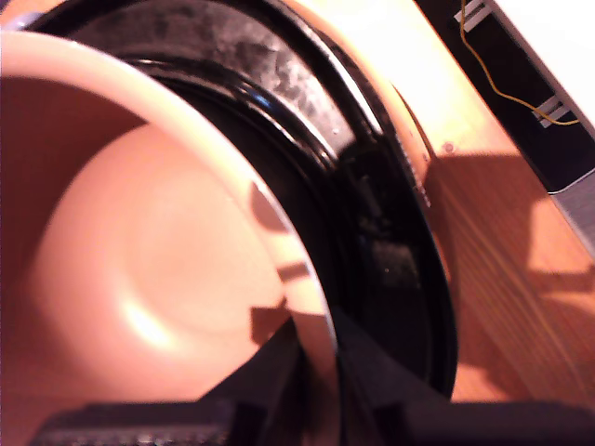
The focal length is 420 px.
Need depth of the surface at [490, 152] from the camera. Use millimetres.
274 mm.
Next: depth of the surface at [493, 301] minus depth of the surface at [271, 56]. Use millimetres.
151 mm.
Tell me which of the surface at [485, 137] and the surface at [339, 143] sits nearer to the lens.
The surface at [339, 143].
From the camera, how far is the surface at [271, 82]? Use millimetres.
144 mm.
